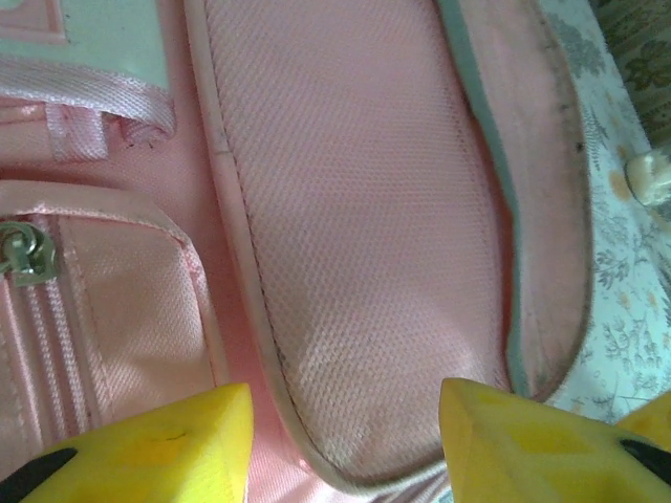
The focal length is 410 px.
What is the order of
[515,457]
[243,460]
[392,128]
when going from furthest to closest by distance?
[392,128] > [243,460] > [515,457]

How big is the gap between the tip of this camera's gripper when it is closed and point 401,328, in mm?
36

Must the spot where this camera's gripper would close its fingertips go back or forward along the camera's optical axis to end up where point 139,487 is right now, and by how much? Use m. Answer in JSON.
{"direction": "back", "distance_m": 0.036}

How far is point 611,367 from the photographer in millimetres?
363

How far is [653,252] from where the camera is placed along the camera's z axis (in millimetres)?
465

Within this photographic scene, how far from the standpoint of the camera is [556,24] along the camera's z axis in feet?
1.61

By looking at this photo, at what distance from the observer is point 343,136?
13.0 cm

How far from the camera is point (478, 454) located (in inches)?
2.72

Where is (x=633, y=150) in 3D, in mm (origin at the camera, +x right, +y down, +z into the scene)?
(372, -128, 509)

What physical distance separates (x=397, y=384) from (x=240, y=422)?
51 millimetres

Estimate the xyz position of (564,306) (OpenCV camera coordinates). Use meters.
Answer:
(0.092, 0.022, 0.166)

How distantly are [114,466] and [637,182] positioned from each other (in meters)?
0.57

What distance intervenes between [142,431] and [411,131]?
4.79 inches

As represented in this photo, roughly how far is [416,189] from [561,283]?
0.258 feet

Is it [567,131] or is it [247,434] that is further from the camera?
[567,131]

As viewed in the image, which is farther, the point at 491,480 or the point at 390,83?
the point at 390,83

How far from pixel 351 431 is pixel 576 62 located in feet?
1.82

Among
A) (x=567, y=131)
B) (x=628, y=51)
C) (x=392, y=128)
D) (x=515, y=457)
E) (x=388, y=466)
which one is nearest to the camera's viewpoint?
(x=515, y=457)

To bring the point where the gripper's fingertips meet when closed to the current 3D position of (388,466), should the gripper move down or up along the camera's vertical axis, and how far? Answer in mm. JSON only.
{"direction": "down", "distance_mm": 27}

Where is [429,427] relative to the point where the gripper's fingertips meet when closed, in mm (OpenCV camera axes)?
(26, 19, 31)

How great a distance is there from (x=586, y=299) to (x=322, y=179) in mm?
125

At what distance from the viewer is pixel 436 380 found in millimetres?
127

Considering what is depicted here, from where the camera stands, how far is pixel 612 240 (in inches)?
16.70

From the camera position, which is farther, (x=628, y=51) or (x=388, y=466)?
(x=628, y=51)

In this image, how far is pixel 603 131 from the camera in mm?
480

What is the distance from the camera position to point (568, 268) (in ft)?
0.56

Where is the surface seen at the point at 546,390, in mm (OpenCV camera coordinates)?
(79, 53, 155)
